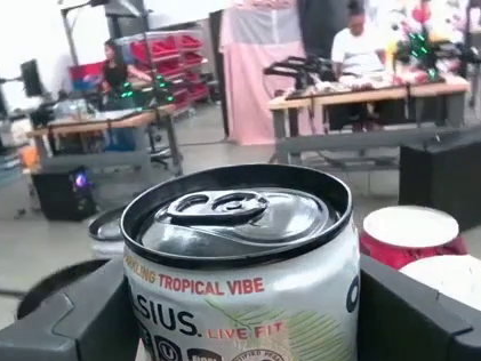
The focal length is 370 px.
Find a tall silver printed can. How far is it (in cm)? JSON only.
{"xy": [241, 261], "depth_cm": 6.7}
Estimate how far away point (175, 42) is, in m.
4.772
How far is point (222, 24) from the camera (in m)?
4.151
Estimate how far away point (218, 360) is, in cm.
7.3
